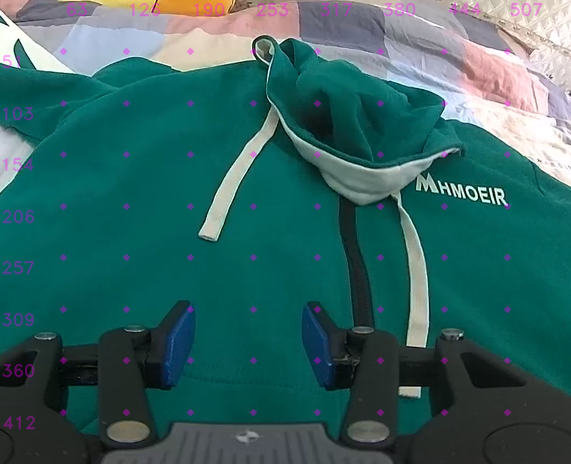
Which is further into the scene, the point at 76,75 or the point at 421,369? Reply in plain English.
the point at 76,75
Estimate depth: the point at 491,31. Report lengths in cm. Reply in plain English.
Its depth is about 91.7 centimeters.
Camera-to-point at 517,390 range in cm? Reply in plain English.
Somewhere near 6.9 centimeters.
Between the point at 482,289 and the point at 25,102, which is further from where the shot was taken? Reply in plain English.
The point at 25,102, it's more distant.
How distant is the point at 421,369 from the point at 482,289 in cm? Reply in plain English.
Straight line: 22.4 centimeters.
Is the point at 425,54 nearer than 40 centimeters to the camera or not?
nope
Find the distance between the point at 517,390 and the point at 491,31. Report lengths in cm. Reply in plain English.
Estimated: 114.9 centimeters.
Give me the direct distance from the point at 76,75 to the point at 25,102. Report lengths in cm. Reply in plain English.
Somewhere around 6.4 centimeters.
